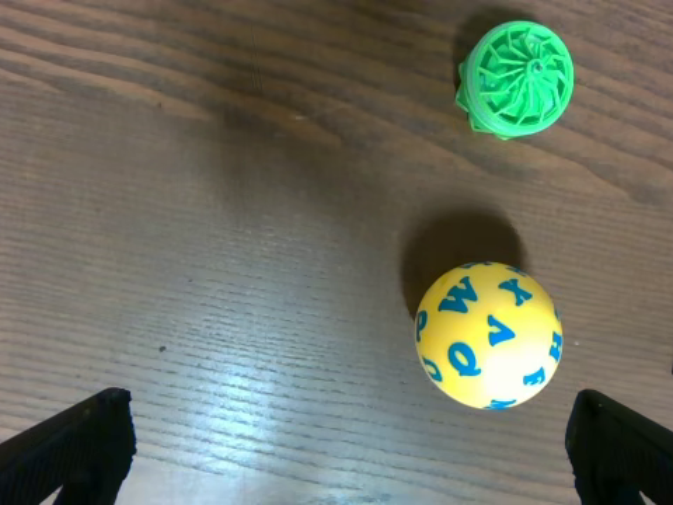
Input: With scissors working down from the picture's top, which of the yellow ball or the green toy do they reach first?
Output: The green toy.
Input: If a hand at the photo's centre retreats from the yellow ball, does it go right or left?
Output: Left.
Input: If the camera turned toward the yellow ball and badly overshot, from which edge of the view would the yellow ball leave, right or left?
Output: Left.
